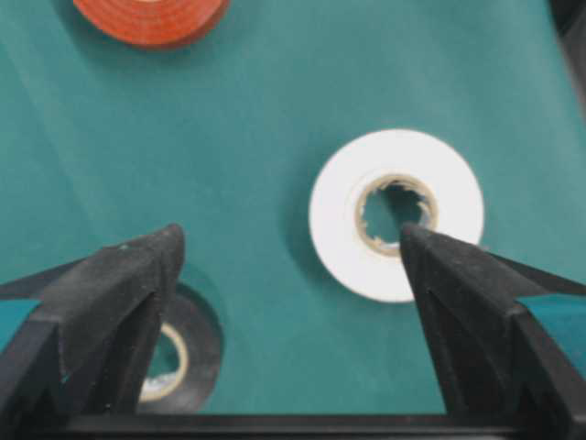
Question: Straight-line distance, the spot at pixel (239, 251) to the spot at pixel (54, 316) in centimeters? Reply in plain English.
Answer: About 18.9 centimetres, straight-line.

Question: Length of the straight line joining the spot at pixel (25, 167) and the spot at pixel (570, 173) in centimeters? Reply in plain English.
Answer: 26.1 centimetres

Question: If you stretched a string from the spot at pixel (192, 47) straight to the spot at pixel (531, 243), how long would it be in centimeters? Reply in plain English.
Answer: About 18.7 centimetres.

Question: I need to know which of the spot at pixel (54, 316) and the spot at pixel (25, 167) is farther from the camera. Reply in plain English.
Answer: The spot at pixel (25, 167) is further away.

Question: distance camera the spot at pixel (239, 251)
(Unit: centimeters) Reply in plain English.
Answer: Around 28.2 centimetres.

Question: How far back from the lens is the spot at pixel (531, 243) in centimeters? Reply in plain English.
Answer: About 27.9 centimetres from the camera.

Question: please estimate depth for the spot at pixel (224, 210)
(Unit: centimeters) Reply in plain English.
Answer: Looks like 28.1 centimetres.

Question: How far into the scene is the spot at pixel (570, 173), counting from the camera in centimeters? Reply in plain English.
Answer: Approximately 27.6 centimetres.

